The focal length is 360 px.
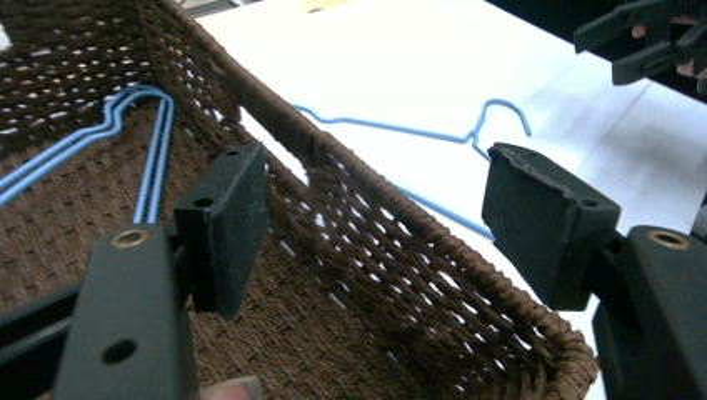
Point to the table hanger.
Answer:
(497, 102)

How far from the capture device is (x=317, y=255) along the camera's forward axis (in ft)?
0.809

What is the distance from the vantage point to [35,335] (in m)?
0.062

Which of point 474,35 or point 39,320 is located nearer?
point 39,320

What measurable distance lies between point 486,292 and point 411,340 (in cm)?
7.4

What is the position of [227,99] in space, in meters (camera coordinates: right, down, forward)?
(-0.083, -0.067, 0.238)

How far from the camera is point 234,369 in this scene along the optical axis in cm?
21.1

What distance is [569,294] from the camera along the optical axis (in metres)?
0.083

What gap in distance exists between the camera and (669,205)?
35.7cm

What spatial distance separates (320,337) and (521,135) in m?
0.305

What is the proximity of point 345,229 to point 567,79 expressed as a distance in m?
0.439

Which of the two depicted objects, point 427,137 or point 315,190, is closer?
point 315,190

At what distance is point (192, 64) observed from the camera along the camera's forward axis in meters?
0.258

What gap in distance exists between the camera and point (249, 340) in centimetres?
22.2

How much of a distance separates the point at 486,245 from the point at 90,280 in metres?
0.281

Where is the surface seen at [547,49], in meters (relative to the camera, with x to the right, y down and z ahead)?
(0.282, -0.219, 0.522)

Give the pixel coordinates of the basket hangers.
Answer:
[154, 167]

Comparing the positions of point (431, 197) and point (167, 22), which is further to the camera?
point (431, 197)

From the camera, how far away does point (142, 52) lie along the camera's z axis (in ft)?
1.047
